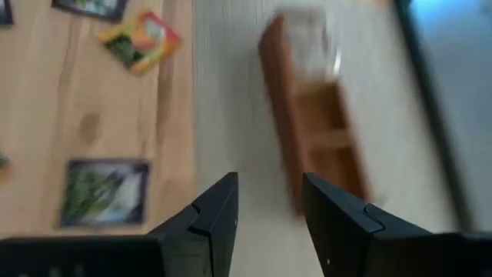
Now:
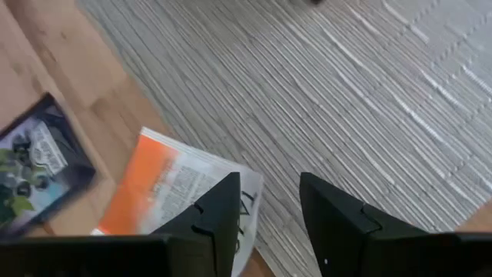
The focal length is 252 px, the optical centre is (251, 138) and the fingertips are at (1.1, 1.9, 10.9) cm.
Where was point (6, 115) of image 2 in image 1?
[115, 151]
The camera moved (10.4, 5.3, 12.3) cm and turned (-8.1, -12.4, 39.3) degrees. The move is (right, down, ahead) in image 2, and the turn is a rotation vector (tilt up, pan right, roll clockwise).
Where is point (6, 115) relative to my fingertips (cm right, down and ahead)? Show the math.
Same point in image 1: (115, 151)
Lens distortion: small
Corrected for the turn = (115, 151) rotated by (8.1, 12.4, -39.3) degrees = (200, 177)
Shift in x = 200 − 6 = 194 px
Pixels from centre = 200 − 251 = -51 px
Depth = (focal length × move right − pixels from centre × move ahead) ÷ shift = (252 × 10.4 − (-51) × 12.3) ÷ 194 = (2620.8 − (-627.3)) ÷ 194 = 3248.1 ÷ 194 = 16.7 cm
Right of the camera ≈ -16.4 cm
Down from the camera ≈ -1.6 cm
From the fingertips = (right, down, depth) − fingertips = (-16.4, -1.6, 16.7) − (1.1, 1.9, 10.9) = (-17.5, -3.5, 5.8) cm
Is that point where the fingertips would close? no
